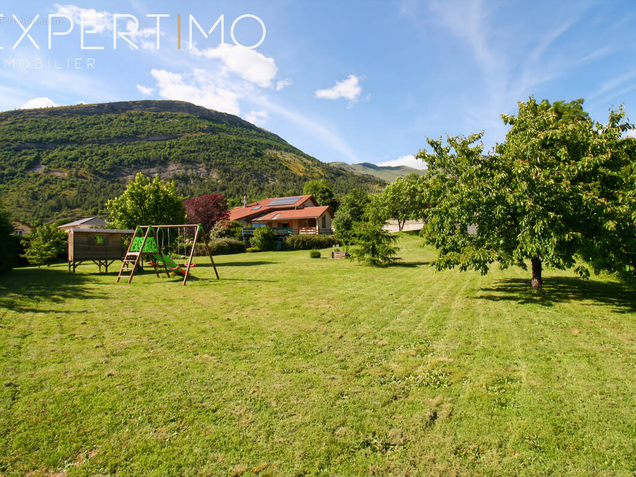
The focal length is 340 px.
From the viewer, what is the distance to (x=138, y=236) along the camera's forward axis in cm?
1858

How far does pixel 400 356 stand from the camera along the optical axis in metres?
5.50

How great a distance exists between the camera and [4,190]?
77812mm

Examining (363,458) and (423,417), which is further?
(423,417)

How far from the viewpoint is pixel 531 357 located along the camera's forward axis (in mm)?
5501

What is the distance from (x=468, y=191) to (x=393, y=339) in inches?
194

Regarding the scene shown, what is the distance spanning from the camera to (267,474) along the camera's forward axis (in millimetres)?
2881

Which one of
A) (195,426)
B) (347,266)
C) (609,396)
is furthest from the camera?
(347,266)

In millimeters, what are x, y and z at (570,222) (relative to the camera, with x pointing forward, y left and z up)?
(8900, -6524, 419)

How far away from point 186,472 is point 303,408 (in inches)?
53.7

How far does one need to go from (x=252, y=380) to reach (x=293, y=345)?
1444mm

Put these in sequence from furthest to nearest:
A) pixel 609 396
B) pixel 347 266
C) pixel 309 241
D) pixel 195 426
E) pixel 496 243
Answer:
pixel 309 241 > pixel 347 266 > pixel 496 243 > pixel 609 396 > pixel 195 426

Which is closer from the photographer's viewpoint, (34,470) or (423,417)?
(34,470)

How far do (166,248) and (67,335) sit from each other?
20812mm

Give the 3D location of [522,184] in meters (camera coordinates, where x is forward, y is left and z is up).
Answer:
(8.54, -5.07, 1.33)

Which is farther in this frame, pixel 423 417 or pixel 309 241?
pixel 309 241

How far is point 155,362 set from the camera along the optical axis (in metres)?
5.16

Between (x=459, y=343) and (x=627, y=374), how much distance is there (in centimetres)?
223

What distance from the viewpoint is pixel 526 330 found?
22.7 feet

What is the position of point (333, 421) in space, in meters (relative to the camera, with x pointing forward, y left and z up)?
(3.65, -0.16, -1.94)

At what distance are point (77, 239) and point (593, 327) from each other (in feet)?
67.1

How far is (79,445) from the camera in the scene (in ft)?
10.5

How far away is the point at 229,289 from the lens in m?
12.1
